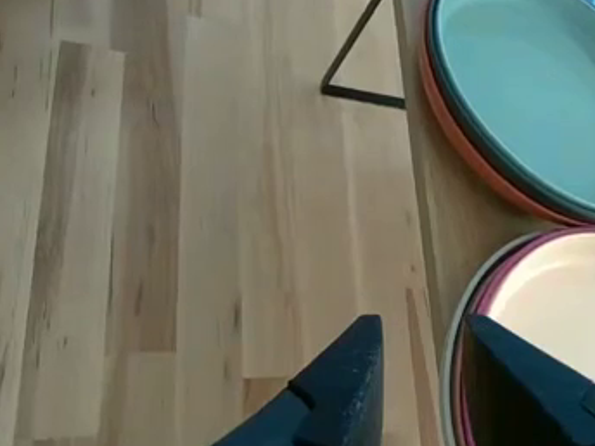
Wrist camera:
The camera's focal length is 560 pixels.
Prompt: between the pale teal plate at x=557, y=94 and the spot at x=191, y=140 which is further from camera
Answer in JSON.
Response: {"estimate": "spot at x=191, y=140"}

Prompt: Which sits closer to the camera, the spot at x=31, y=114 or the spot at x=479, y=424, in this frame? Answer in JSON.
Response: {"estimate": "spot at x=479, y=424"}

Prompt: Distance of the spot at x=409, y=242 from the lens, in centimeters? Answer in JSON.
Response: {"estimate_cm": 47.7}

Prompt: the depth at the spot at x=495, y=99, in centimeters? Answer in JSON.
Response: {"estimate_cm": 33.3}

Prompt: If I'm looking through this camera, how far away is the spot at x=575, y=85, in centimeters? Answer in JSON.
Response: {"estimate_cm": 36.1}

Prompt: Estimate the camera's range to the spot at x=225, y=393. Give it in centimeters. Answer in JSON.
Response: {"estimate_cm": 38.6}

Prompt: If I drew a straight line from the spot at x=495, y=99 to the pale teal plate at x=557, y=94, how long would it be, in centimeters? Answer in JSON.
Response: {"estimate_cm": 5.5}

